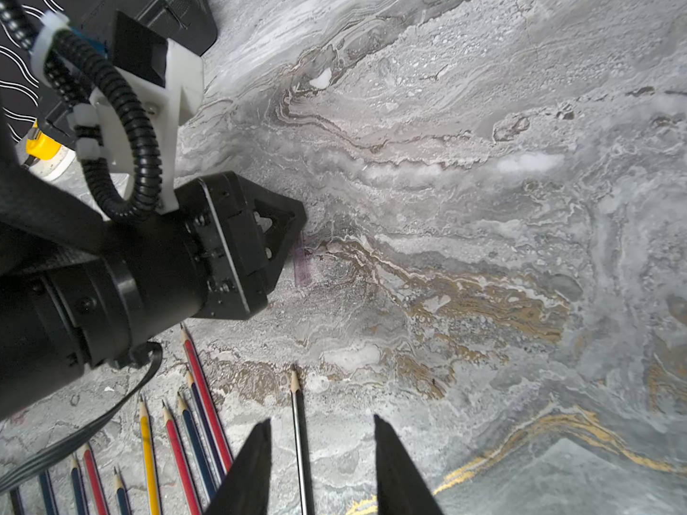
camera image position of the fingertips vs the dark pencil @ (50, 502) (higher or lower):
higher
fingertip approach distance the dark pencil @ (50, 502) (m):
0.11
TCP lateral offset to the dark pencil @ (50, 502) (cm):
26 left
